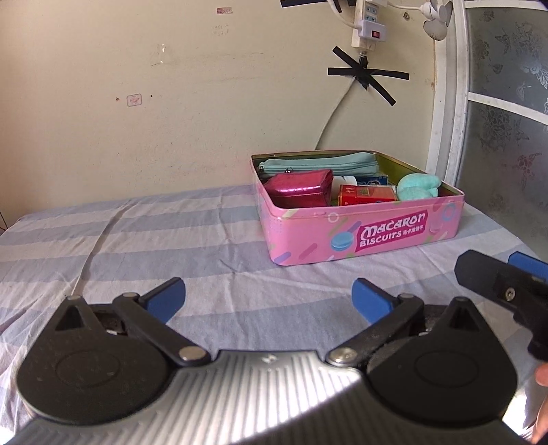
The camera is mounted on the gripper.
[INFO] the shiny magenta purse seen at x=299, y=188 camera range: 35.3cm.
[INFO] camera depth of the red carton seen at x=366, y=194: 35.7cm.
[INFO] estimated depth of the spot at x=283, y=64: 46.2cm.
[INFO] Euclidean distance the red carton seen at x=366, y=194 to the shiny magenta purse seen at x=299, y=188: 10.1cm.
[INFO] the spot at x=117, y=216 camera range: 43.2cm.
[INFO] depth order the striped bedsheet seen at x=136, y=239 vs the spot at x=122, y=183 - farther: The spot at x=122, y=183.
